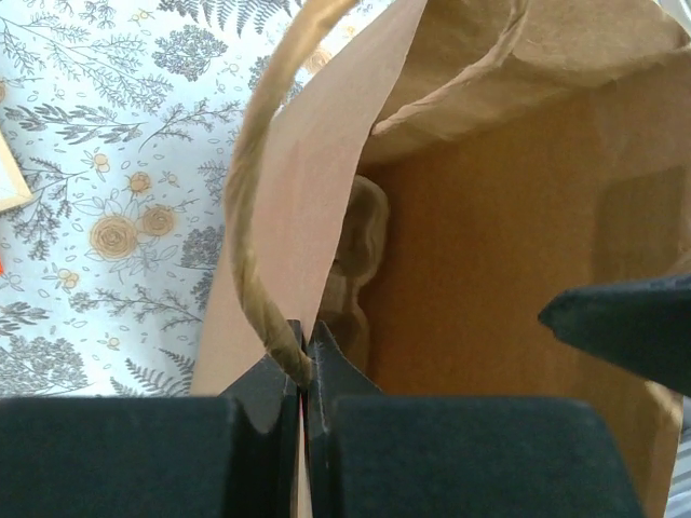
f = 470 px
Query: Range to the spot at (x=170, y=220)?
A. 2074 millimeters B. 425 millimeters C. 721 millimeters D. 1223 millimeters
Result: B
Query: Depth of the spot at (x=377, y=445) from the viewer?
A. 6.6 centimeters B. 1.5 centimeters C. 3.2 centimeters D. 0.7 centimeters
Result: C
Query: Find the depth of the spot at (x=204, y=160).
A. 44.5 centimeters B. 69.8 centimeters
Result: A
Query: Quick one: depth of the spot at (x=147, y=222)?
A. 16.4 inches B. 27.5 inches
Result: A
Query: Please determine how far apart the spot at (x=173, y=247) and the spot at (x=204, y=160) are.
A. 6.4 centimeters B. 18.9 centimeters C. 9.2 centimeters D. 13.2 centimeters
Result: C
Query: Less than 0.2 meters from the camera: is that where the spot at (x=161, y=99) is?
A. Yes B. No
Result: B
